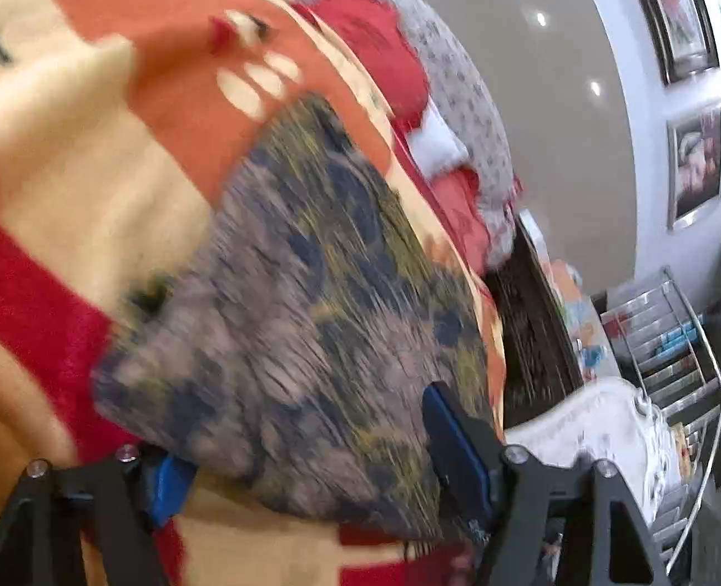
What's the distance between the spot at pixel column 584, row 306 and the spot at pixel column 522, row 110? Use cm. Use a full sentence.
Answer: The 3D distance between the spot at pixel column 584, row 306 and the spot at pixel column 522, row 110 comes to 126.0 centimetres.
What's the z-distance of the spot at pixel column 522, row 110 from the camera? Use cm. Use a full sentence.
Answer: The distance between the lens and the spot at pixel column 522, row 110 is 119.0 centimetres.
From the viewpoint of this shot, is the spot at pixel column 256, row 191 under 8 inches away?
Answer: yes
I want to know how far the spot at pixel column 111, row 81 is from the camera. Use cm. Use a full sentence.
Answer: Seen from the camera, the spot at pixel column 111, row 81 lies at a depth of 8.9 centimetres.
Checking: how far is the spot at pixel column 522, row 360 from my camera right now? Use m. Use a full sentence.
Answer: The estimated depth of the spot at pixel column 522, row 360 from the camera is 1.258 metres.
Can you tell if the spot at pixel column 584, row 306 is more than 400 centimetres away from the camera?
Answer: no
